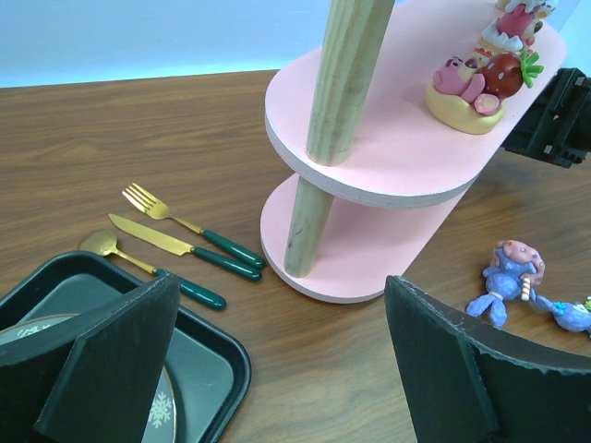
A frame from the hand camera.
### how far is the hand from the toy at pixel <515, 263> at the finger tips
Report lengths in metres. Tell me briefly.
The gap between the jaw tips and the toy at pixel <515, 263> is about 0.342 metres.

